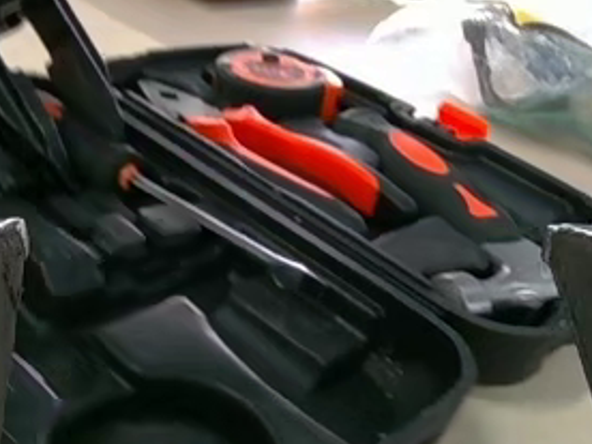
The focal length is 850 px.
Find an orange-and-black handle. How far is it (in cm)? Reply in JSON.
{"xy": [410, 161], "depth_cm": 37.9}
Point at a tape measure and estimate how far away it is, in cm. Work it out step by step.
Location: (288, 86)
Edge pixels: (216, 70), (339, 101)
Size in the image = √((339 - 216)² + (101 - 70)²) = 127 px
True size ≈ 6.5 cm
Distance = focal length · true size / size in the image = 850 · 6.5 / 127 = 43.5 cm
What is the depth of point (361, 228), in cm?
31.6
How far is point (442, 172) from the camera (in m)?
0.374
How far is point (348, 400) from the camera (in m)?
0.262
